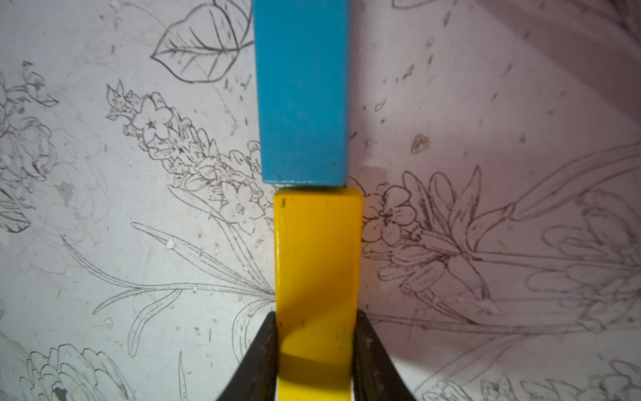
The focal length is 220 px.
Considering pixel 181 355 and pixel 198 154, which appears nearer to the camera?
pixel 198 154

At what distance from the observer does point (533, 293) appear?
0.261 feet

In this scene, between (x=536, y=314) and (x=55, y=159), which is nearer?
(x=536, y=314)

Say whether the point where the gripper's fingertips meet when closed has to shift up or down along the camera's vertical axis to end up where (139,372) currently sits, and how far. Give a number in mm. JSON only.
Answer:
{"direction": "down", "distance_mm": 51}

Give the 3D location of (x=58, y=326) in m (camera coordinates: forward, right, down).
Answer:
(0.150, -0.171, 0.080)

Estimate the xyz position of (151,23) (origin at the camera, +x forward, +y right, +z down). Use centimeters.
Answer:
(9.3, -6.8, -6.7)

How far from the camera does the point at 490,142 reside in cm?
7.4

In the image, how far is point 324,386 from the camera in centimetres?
8.6

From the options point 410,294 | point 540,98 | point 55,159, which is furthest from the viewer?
point 55,159

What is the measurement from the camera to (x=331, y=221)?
75 millimetres

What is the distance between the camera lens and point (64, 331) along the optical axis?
149 mm

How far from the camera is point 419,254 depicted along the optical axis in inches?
3.39

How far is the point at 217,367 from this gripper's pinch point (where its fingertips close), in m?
0.071

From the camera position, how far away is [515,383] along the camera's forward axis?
87 mm

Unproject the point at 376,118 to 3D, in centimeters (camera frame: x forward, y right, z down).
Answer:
(8.0, 2.2, -2.6)

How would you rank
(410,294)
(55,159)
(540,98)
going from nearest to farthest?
(540,98) → (410,294) → (55,159)

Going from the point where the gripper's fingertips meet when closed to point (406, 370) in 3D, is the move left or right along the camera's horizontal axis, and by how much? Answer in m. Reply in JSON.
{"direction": "right", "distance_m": 0.039}

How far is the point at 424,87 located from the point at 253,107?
0.206ft

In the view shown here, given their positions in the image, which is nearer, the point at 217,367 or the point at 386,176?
the point at 386,176

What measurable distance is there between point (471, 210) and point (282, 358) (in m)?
0.085

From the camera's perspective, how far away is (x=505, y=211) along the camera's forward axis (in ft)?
0.252

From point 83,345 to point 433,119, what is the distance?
0.235 m

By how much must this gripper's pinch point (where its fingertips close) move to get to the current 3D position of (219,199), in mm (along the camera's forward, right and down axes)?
(6, -44, -50)

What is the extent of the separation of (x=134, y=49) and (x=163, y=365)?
0.156 meters

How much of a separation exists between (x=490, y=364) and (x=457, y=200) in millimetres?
63

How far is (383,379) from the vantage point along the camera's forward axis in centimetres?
6.2

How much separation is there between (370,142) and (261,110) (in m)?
0.040
